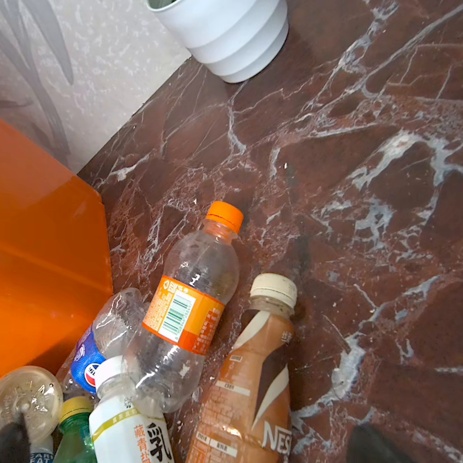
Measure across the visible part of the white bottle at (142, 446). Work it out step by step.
Physical size ≈ 5.3 cm
Endpoints: (96, 457), (169, 441)
Size in the image = √((169 − 96)² + (457 − 441)²) = 75 px
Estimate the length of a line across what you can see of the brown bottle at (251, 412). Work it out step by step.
Physical size ≈ 5.2 cm
Endpoints: (204, 401), (290, 421)
Size in the image = √((290 − 204)² + (421 − 401)²) = 88 px
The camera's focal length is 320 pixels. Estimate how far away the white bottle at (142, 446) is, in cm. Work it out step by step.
Depth = focal length × physical size ÷ size in the image = 320 × 5.3 ÷ 75 = 22.6 cm
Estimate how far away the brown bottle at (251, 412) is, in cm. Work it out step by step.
Depth = focal length × physical size ÷ size in the image = 320 × 5.2 ÷ 88 = 18.9 cm
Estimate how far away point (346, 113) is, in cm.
27.8
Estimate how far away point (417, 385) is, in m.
0.185
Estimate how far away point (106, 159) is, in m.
0.526
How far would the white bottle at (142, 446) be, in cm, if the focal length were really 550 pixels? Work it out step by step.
Depth = focal length × physical size ÷ size in the image = 550 × 5.3 ÷ 75 = 38.9 cm
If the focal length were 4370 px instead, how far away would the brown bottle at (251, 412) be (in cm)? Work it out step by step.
Depth = focal length × physical size ÷ size in the image = 4370 × 5.2 ÷ 88 = 258.2 cm
